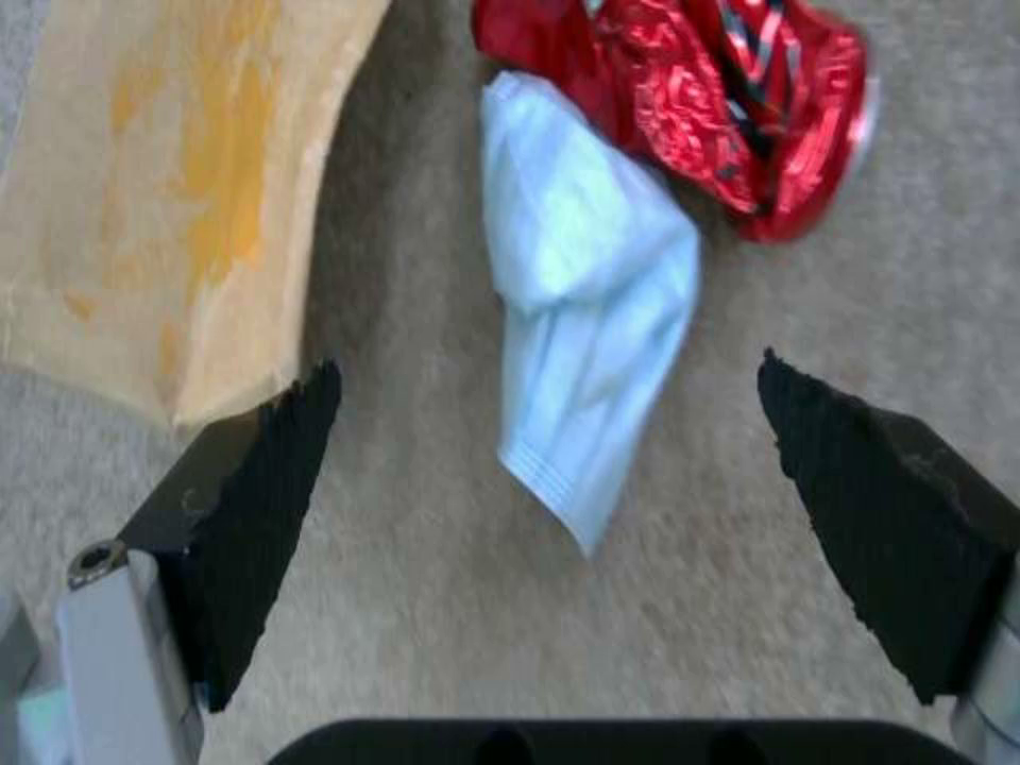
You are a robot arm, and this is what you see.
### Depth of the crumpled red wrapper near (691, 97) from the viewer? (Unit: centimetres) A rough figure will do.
~16 cm

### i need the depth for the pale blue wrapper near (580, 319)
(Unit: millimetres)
~157 mm

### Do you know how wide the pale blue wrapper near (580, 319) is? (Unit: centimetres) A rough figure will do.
~6 cm

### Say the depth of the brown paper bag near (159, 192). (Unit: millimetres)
~140 mm

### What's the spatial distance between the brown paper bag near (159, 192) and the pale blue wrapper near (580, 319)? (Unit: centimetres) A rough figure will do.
~12 cm

